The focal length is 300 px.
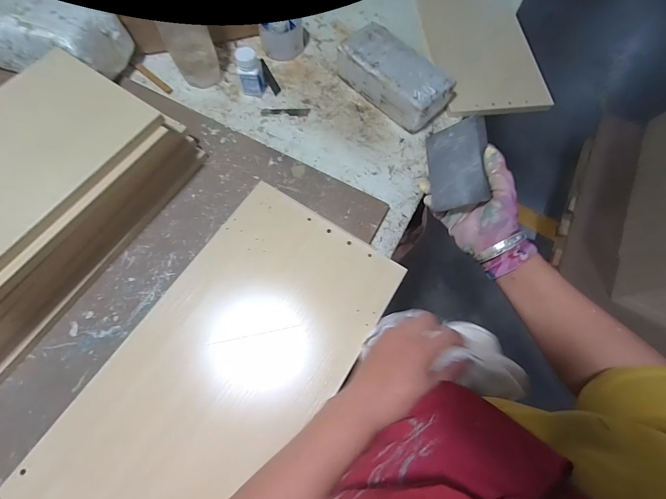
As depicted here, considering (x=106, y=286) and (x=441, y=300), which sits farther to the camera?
(x=441, y=300)

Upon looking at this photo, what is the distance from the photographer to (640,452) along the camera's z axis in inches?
6.46

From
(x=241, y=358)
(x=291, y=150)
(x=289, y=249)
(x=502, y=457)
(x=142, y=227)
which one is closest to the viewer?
(x=502, y=457)

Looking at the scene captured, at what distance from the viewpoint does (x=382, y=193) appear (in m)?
0.517

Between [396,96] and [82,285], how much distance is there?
1.868 ft

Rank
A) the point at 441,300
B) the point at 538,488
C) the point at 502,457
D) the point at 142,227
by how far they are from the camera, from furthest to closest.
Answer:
the point at 441,300
the point at 142,227
the point at 502,457
the point at 538,488

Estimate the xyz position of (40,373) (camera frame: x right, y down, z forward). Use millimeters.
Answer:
(-380, 162, 395)

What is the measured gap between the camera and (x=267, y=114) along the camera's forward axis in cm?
57.1

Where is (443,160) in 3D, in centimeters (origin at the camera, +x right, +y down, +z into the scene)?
(14.0, -11.2, 38.4)

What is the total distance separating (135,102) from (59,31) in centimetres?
15.9

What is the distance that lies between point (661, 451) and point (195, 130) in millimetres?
645

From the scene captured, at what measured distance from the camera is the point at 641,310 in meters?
1.310

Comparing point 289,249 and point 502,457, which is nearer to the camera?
point 502,457

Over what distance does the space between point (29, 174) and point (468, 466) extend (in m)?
0.647

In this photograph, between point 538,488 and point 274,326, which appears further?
point 274,326

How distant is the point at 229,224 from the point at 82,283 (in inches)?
8.84

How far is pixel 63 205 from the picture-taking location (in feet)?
1.163

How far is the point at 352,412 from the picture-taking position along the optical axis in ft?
0.904

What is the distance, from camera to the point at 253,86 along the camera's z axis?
55.9 cm

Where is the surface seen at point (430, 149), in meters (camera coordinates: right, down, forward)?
(0.128, -0.132, 0.399)

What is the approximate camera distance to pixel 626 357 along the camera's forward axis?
0.289 meters

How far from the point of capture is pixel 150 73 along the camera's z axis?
59.2 cm

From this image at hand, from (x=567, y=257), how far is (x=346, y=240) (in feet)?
4.377
